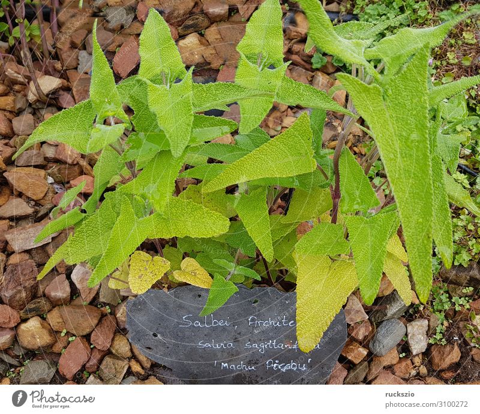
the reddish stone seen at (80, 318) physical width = 1.8 in
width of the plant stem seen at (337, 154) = 0.3 in
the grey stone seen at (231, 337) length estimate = 9.6 in
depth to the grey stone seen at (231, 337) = 32.6 in
